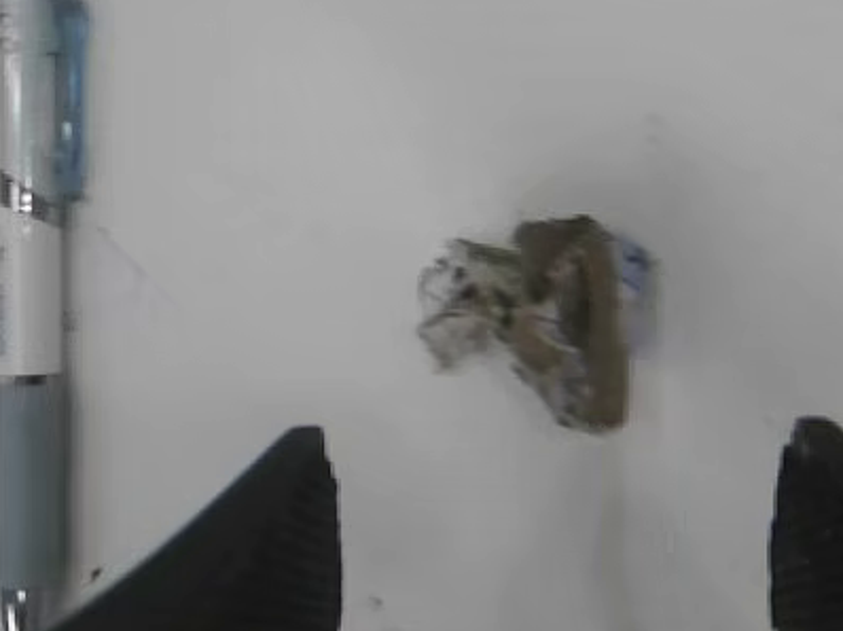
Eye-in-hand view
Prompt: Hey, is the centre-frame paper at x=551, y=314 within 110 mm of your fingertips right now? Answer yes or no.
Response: Yes

